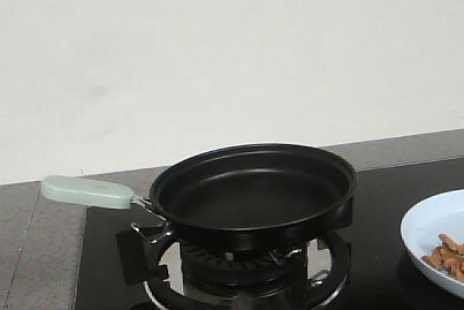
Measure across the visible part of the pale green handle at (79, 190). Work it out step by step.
Real size ~ 6.3 cm
Opposite edges: (40, 185), (131, 198)
Size in pixels = sqrt((131 - 40)**2 + (198 - 185)**2) = 92 px
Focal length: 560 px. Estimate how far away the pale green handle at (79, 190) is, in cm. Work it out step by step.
Depth = focal length * real size / size in pixels = 560 * 6.3 / 92 = 38.3 cm
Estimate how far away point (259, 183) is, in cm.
51.2
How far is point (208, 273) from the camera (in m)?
0.448
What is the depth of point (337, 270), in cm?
47.2
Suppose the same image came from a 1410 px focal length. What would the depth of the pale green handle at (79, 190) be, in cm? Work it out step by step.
Depth = focal length * real size / size in pixels = 1410 * 6.3 / 92 = 96.6 cm
